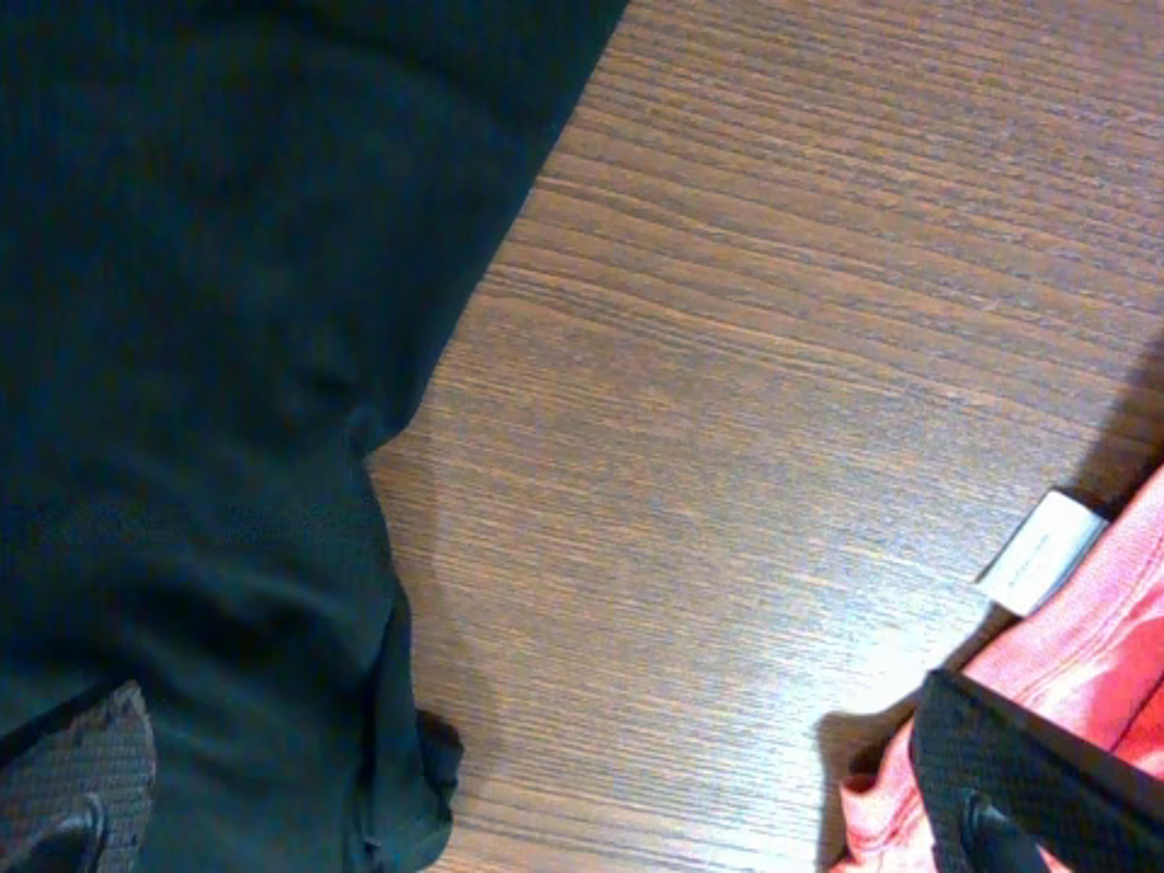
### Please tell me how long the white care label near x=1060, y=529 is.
around 1.3 in

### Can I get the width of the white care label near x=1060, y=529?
around 0.7 in

